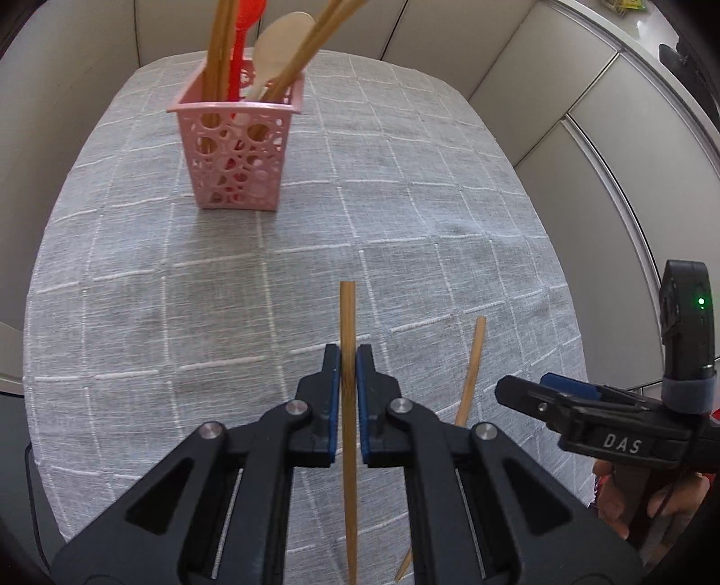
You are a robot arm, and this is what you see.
- Give me the range from the camera to point 456,97. Roughly is fine. Tell me briefly.
- 361 mm from the camera.
- i need the depth for point 177,188
Roughly is fine. Tell me briefly.
- About 173 mm from the camera.
- Find the distance between point 281,221 and the camera. Roughly is fine. Answer in a sentence.
- It's about 188 mm away.
- distance from point 456,97 to point 177,188? Roughly is fine. Tell me briefly.
- 436 mm
